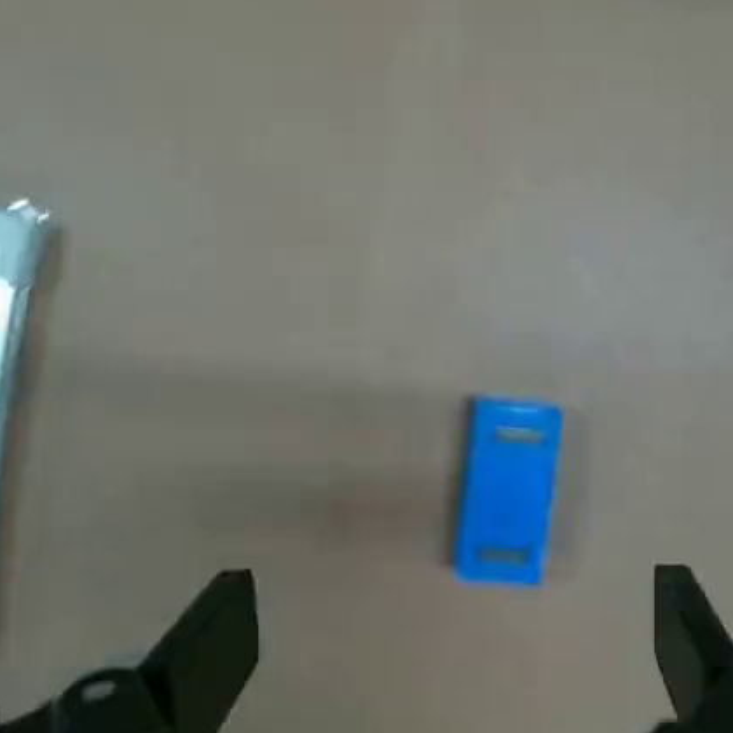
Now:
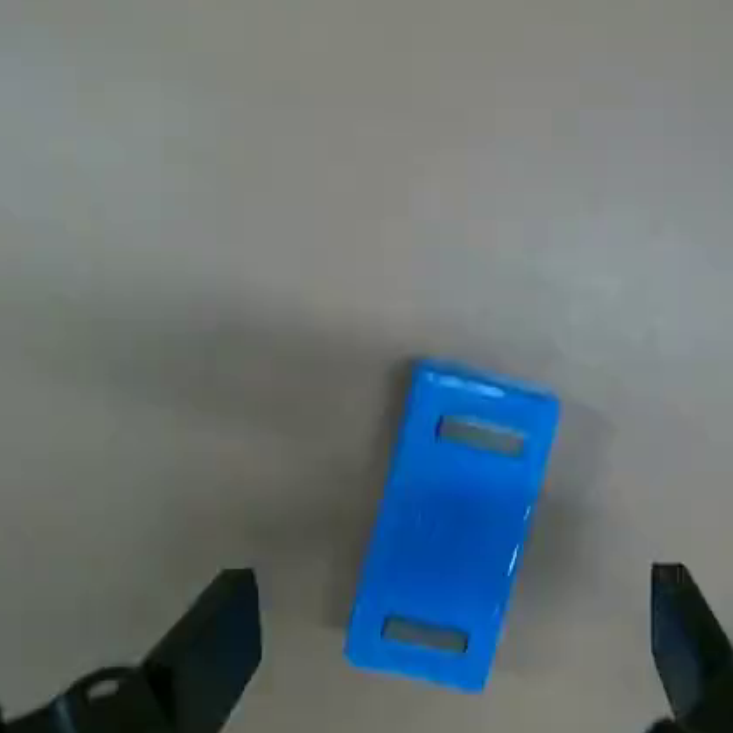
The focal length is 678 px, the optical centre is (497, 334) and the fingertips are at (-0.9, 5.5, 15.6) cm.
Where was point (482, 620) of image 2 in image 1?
[533, 543]
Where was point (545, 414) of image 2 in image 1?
[555, 421]
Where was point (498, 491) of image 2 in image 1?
[532, 468]
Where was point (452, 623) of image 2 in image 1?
[517, 547]
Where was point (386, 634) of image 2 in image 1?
[479, 557]
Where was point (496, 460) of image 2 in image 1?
[529, 449]
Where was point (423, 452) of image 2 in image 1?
[485, 451]
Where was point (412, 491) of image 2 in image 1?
[482, 475]
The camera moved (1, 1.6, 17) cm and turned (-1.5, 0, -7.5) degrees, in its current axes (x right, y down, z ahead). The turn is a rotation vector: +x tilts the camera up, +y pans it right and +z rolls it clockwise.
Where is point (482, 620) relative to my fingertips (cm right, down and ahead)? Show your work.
Same point in image 1: (533, 543)
Lens distortion: small
Without the rotation = (533, 543) rotated by (1.5, 0, 7.5) degrees = (507, 527)
Shift in y = 527 - 620 = -93 px
Pixels from centre = 527 - 334 = 193 px
Depth = (focal length * move down - pixels from centre * move ahead) / shift = (678 * 1.6 - 193 * 17) / (-93) = (1084.8 - 3281) / (-93) = -2196.2 / (-93) = 23.6 cm
Right of the camera = (x - centre x) * depth / focal length = (482 - 497) * 23.6 / 678 = -0.5 cm
Down from the camera = (y - centre y) * depth / focal length = (620 - 334) * 23.6 / 678 = 10.0 cm
From the fingertips = (right, down, depth) - fingertips = (-0.5, 10.0, 23.6) - (-0.9, 5.5, 15.6) = (0.4, 4.5, 8.0) cm
Would the fingertips close on that exact spot? no
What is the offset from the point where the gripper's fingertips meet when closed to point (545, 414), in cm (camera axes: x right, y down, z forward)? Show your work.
Same point in image 1: (555, 421)
Lens distortion: small
Without the rotation = (555, 421) rotated by (1.5, 0, 7.5) degrees = (544, 410)
Shift in y = 410 - 414 = -4 px, too small to triangulate
Depth: about 23.0 cm
Right of the camera = (x - centre x) * depth / focal length = (545 - 497) * 23.0 / 678 = 1.6 cm
Down from the camera = (y - centre y) * depth / focal length = (414 - 334) * 23.0 / 678 = 2.7 cm
From the fingertips = (right, down, depth) - fingertips = (1.6, 2.7, 23.0) - (-0.9, 5.5, 15.6) = (2.5, -2.8, 7.4) cm
Would the fingertips close on that exact spot? no
